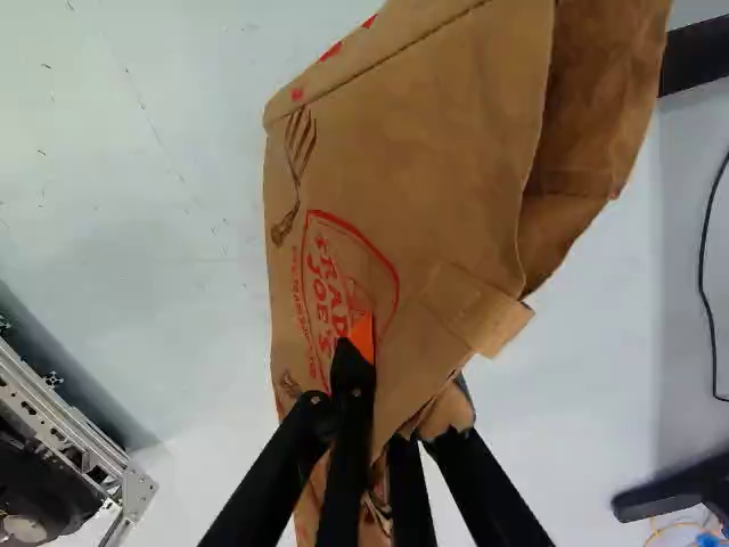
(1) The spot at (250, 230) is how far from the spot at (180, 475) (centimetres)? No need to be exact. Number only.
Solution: 48
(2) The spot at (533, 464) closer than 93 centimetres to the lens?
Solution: yep
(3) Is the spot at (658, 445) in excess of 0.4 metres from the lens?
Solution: yep
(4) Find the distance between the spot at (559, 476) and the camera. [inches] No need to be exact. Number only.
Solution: 22
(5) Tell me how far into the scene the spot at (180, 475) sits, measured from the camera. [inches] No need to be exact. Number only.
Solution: 19
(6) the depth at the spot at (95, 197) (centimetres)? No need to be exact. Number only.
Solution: 32
